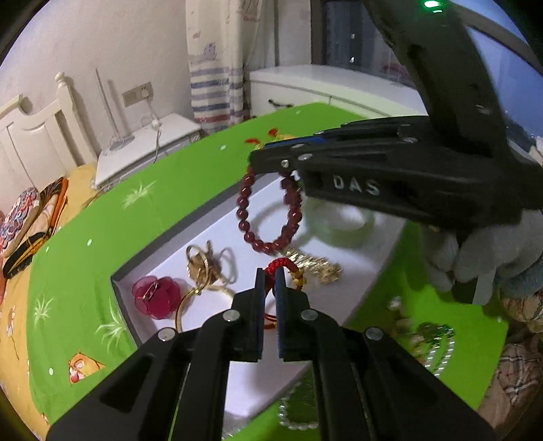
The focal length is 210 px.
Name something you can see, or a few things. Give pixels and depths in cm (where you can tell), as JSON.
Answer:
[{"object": "red cord", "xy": [283, 264]}, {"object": "white tray", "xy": [244, 373], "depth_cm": 12.9}, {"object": "green mat", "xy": [84, 271]}, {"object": "gold charm", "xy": [315, 268], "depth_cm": 18.3}, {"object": "dark red bead bracelet", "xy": [267, 210]}]

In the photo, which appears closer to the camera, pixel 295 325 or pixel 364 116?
pixel 295 325

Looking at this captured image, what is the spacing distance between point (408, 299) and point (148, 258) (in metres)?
0.259

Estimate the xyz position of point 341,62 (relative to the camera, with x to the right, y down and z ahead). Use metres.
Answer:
(0.339, -0.765, 0.756)

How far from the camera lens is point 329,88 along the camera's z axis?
1.562ft

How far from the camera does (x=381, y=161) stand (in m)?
0.062

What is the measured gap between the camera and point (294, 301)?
0.089m

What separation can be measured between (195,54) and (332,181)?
3.356ft

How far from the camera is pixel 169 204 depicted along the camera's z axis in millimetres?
263

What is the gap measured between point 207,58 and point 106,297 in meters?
0.974

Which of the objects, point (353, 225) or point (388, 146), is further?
point (353, 225)

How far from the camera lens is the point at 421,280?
0.560 feet

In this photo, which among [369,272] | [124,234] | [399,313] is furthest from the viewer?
[124,234]

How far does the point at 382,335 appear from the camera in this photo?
0.062 metres

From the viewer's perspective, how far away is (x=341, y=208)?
8.85 inches

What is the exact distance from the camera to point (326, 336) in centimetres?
6.5

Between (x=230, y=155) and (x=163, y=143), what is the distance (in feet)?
1.993

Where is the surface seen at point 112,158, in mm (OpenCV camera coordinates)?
(-750, -298, 750)
